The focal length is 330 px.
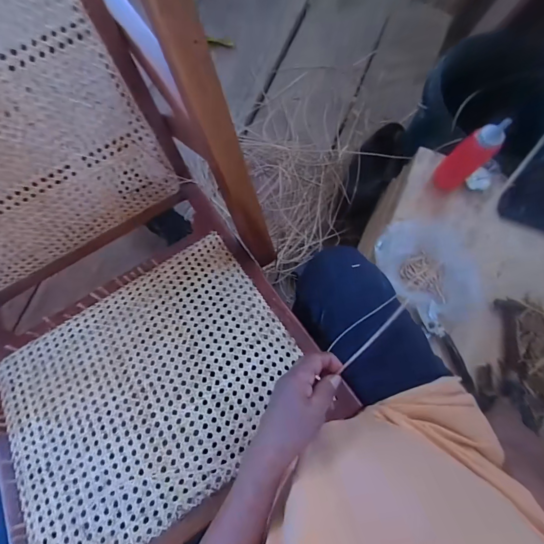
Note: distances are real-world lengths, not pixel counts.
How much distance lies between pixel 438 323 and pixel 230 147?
454mm

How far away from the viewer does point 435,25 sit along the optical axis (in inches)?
37.31

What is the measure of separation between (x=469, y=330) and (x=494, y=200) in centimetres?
24.1

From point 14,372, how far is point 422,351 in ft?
2.221

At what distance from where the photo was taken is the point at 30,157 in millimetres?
529

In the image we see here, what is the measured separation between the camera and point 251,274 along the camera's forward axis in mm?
595

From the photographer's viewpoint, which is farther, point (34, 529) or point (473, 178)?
point (473, 178)

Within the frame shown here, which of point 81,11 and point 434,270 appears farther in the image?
point 434,270

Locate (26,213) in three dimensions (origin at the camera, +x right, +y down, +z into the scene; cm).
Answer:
(-43.0, -10.2, 58.0)

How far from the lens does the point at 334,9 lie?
1002 mm

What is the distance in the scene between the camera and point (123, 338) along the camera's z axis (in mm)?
571

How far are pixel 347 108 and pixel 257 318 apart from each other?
2.361 feet

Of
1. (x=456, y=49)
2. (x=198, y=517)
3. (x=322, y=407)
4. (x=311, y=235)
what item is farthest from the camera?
(x=311, y=235)

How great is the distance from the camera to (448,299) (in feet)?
2.035

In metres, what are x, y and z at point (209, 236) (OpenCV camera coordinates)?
(-0.121, -0.069, 0.642)

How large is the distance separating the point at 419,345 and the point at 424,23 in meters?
0.970

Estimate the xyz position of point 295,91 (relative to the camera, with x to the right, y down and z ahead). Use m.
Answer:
(0.066, -0.514, 0.944)

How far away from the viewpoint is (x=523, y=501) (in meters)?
0.347

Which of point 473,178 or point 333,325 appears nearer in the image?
point 333,325

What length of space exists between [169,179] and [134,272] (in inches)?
8.13

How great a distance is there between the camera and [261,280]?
1.919 feet

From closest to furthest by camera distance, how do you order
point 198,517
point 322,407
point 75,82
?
point 322,407
point 198,517
point 75,82

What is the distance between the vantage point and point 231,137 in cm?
39.4
